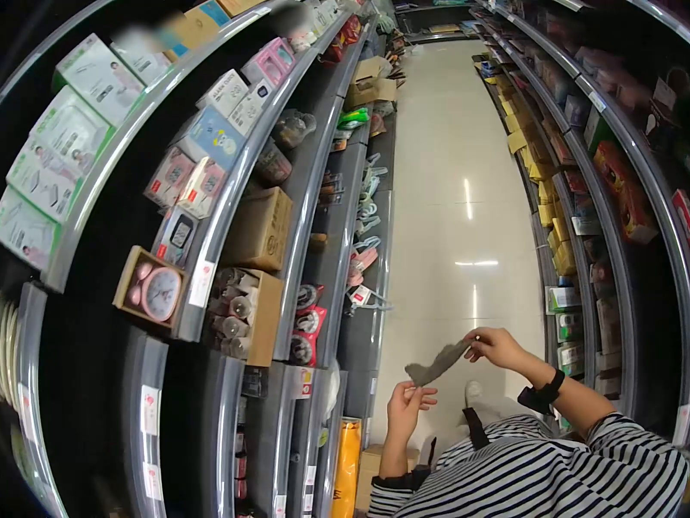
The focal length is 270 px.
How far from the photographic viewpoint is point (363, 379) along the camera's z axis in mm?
1265

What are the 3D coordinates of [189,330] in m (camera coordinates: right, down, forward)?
(-0.310, 0.140, 0.445)

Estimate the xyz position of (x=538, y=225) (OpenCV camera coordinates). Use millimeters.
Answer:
(1087, -190, 1200)

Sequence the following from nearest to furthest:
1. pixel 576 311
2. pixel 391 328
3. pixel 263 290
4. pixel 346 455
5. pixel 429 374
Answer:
pixel 429 374, pixel 263 290, pixel 576 311, pixel 346 455, pixel 391 328

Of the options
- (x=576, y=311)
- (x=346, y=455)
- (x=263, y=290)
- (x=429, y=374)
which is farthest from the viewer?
(x=346, y=455)

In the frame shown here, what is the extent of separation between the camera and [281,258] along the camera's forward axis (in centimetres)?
79.5

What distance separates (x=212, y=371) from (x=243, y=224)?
49.2cm

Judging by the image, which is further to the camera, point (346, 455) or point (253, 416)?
point (346, 455)

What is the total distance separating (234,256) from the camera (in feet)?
2.545

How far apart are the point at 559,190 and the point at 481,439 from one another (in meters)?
1.123

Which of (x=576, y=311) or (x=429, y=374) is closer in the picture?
(x=429, y=374)

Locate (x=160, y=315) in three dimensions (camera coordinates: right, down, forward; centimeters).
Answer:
(-37.1, 11.2, 42.6)

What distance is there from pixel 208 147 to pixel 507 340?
747mm

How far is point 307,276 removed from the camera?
44.55 inches

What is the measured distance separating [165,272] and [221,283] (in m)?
0.343

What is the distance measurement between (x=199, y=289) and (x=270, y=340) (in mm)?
281

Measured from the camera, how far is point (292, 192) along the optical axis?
91.6 centimetres

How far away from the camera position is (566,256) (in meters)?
0.952

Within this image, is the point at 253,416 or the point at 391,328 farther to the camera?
the point at 391,328

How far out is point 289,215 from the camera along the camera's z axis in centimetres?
86.4

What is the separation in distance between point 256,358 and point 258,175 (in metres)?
0.611

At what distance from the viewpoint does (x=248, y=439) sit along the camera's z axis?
0.675 m

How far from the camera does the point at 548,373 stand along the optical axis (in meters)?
0.314
